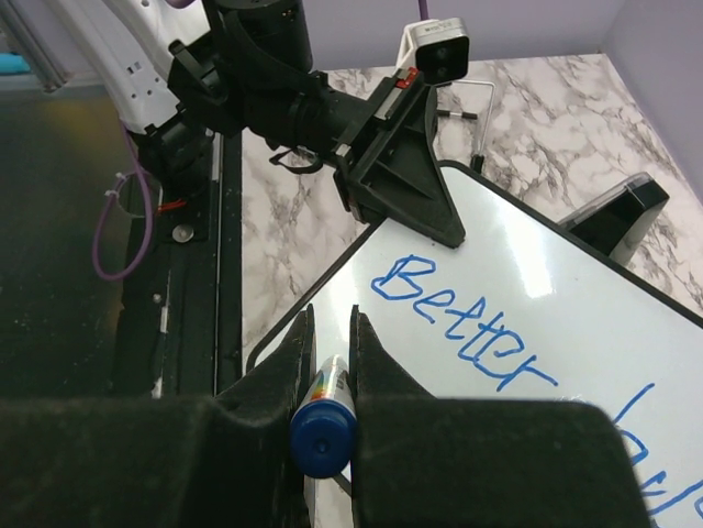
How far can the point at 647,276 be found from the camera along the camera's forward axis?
60.6 centimetres

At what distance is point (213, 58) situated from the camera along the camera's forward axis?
320mm

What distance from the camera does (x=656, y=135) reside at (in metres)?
0.74

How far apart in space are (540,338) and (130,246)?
56.3cm

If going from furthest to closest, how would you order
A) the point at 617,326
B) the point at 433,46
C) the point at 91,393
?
the point at 91,393
the point at 433,46
the point at 617,326

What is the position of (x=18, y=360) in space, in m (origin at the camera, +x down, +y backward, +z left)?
(0.116, -0.529, 0.418)

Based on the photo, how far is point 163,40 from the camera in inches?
13.41

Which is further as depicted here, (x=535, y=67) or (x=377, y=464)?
(x=535, y=67)

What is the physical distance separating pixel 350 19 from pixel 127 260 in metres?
0.55

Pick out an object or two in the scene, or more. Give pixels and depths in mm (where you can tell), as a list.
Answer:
- blue marker (322, 431)
- whiteboard (549, 275): 264 mm

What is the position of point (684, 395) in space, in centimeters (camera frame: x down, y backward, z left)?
(7.1, -23.3, -18.1)

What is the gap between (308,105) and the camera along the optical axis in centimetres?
31.5

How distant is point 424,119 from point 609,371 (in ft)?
0.65

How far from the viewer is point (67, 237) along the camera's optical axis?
2.018 ft

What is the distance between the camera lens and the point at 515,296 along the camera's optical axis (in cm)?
26.2

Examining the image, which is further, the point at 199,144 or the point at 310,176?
the point at 310,176

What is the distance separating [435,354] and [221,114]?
25.7 centimetres

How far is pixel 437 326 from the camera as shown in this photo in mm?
263
